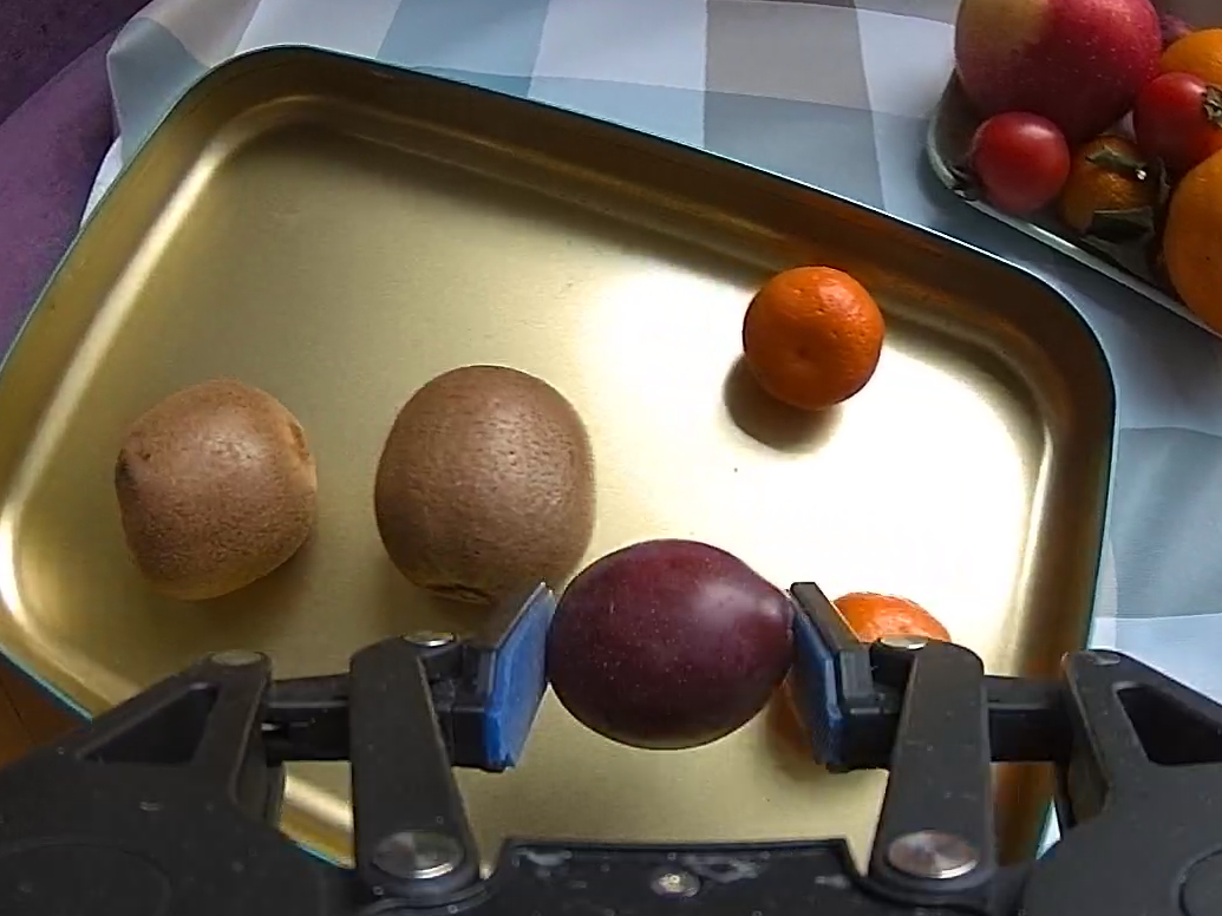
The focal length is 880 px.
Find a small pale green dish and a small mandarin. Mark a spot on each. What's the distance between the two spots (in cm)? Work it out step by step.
Small pale green dish: pixel (943, 143), depth ≈ 30.1 cm
Small mandarin: pixel (811, 338), depth ≈ 22.8 cm
Offset across the image ≈ 9.7 cm
Depth offset = 30.1 - 22.8 = 7.3 cm
Total distance = sqrt(offset across the image^2 + depth offset^2) = sqrt(9.7^2 + 7.3^2) = 12.1 cm
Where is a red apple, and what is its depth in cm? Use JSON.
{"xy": [1054, 45], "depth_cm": 25.6}
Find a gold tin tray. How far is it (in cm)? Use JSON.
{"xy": [328, 227], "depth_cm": 26.5}
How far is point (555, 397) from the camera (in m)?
0.214
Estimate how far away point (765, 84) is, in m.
0.319
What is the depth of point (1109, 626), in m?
0.229
